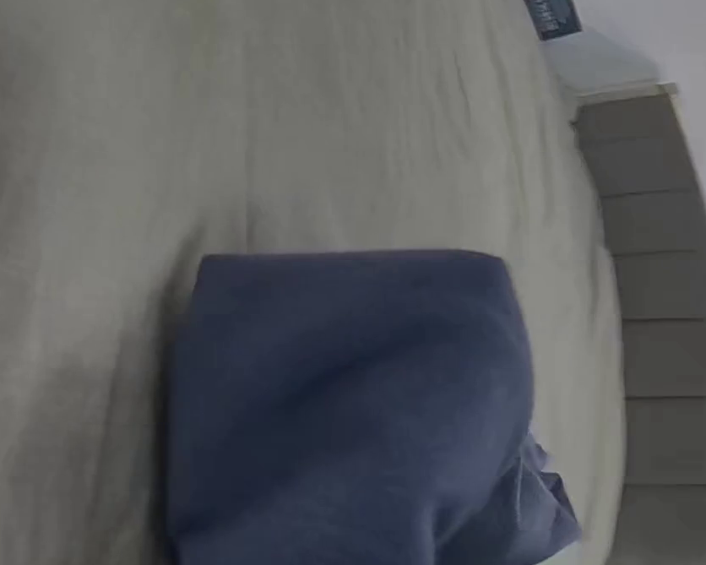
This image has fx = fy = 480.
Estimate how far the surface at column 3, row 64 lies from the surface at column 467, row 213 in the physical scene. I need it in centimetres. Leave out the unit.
24.1
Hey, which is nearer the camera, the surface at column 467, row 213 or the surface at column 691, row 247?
surface at column 467, row 213
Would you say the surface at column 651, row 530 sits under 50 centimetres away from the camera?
no
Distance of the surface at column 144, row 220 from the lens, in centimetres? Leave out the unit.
9.3
